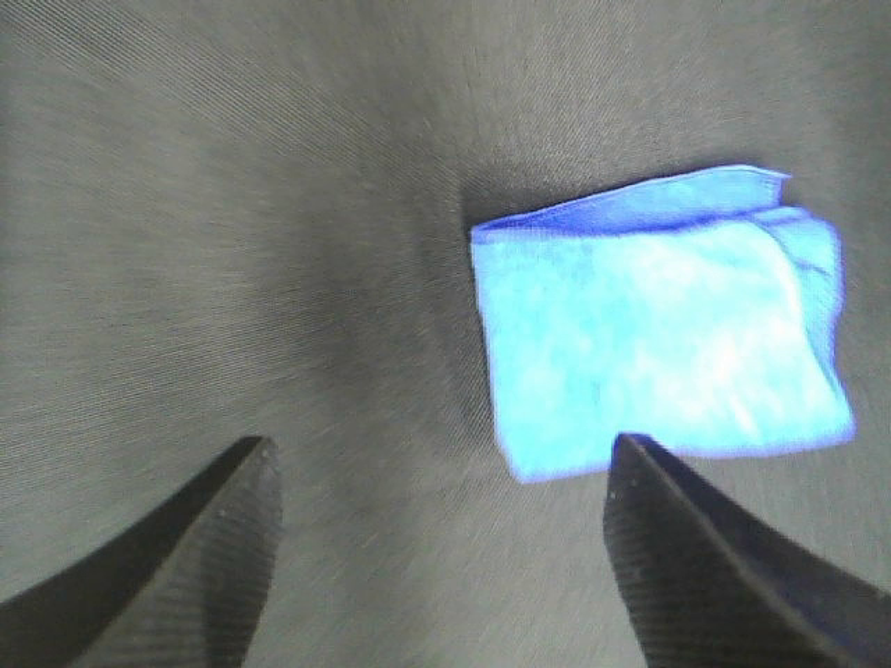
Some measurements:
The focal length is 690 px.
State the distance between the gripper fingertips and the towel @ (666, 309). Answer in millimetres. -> 213
